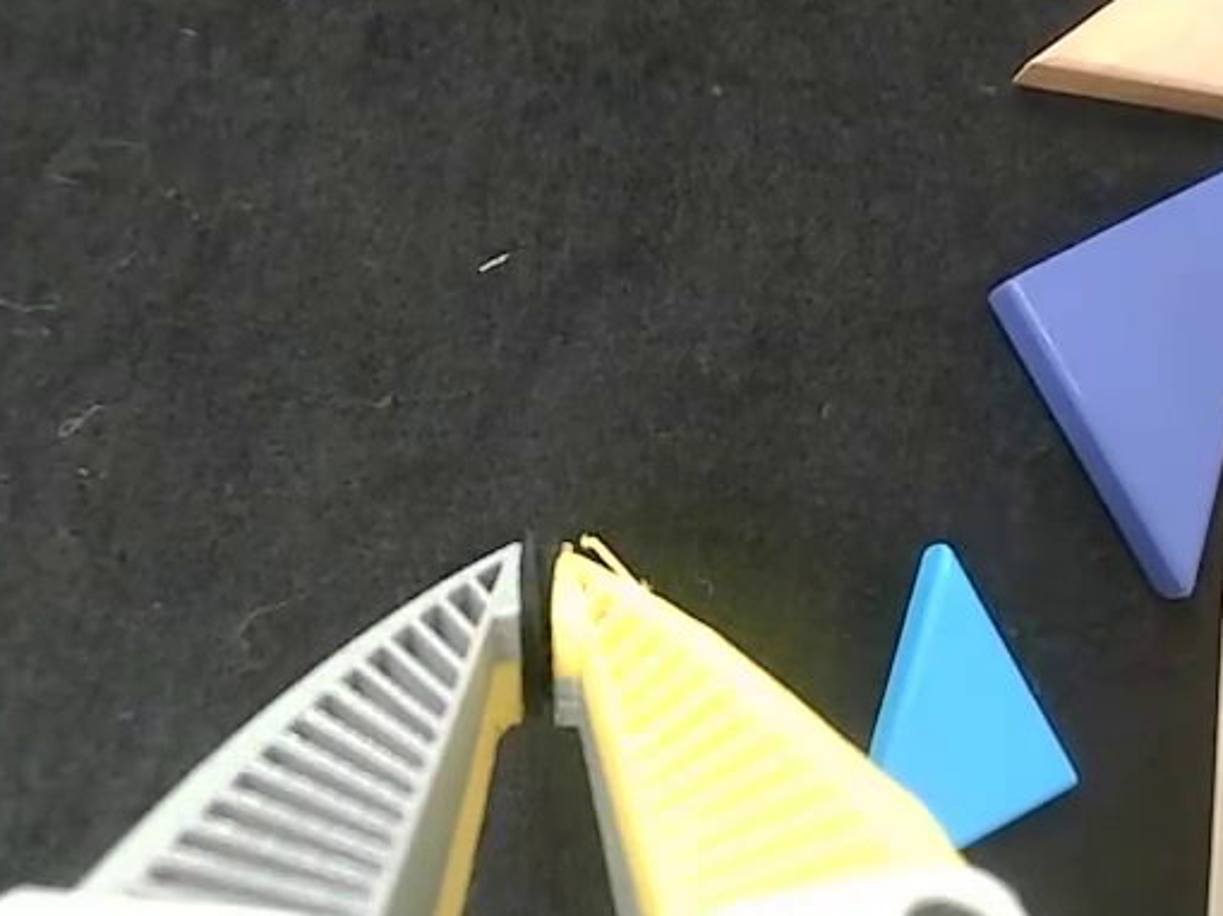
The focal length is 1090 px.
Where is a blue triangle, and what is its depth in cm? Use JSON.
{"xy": [962, 701], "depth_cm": 13.9}
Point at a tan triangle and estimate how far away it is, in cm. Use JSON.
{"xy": [1185, 32], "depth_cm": 15.6}
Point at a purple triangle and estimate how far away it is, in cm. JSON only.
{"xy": [1161, 344], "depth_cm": 14.8}
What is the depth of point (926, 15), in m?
0.164
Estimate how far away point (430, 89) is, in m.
0.161
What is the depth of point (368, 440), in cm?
15.3
